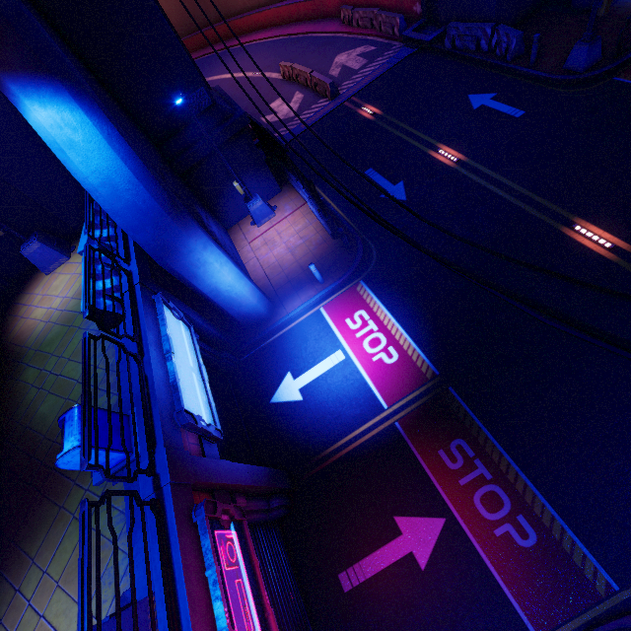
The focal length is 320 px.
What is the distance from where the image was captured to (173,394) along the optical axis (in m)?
6.11

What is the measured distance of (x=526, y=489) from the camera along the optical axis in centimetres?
711

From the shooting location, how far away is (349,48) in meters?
20.8

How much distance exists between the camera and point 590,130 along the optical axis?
10922 millimetres

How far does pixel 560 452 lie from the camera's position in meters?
7.19

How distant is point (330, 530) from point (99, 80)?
15.7m

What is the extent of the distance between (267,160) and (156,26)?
734 cm

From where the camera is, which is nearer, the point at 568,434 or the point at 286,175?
the point at 568,434

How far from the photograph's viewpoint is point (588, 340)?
5.56 ft

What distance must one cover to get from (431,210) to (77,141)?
10872 millimetres

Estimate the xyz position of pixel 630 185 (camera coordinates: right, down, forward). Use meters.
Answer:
(9.46, -3.89, 9.48)

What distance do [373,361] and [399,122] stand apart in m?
12.1

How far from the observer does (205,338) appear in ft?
35.2

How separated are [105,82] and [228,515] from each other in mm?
13705

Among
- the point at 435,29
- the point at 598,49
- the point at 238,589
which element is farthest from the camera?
the point at 435,29

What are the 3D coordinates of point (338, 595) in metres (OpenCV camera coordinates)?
(0.55, 6.63, 7.48)

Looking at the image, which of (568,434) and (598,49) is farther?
(598,49)

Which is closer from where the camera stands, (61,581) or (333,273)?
(61,581)

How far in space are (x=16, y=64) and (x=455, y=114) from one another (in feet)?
48.7

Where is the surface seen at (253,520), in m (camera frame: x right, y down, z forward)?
(-1.48, 4.92, 7.59)

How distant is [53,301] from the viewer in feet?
33.4

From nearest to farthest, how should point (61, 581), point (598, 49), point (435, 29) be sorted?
point (61, 581) < point (598, 49) < point (435, 29)

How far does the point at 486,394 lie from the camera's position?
27.2 feet
